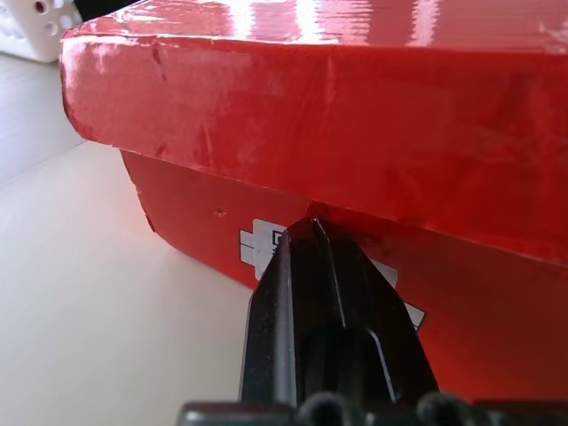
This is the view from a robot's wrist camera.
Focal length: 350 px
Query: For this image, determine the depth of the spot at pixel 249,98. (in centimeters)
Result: about 7.3 cm
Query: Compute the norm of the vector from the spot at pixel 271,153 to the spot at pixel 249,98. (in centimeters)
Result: about 1.2 cm
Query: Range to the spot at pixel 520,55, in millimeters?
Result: about 57 mm
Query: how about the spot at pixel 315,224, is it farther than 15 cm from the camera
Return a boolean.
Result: false
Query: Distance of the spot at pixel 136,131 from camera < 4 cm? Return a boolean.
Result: false
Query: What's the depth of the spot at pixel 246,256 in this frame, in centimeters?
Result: about 13.0 cm
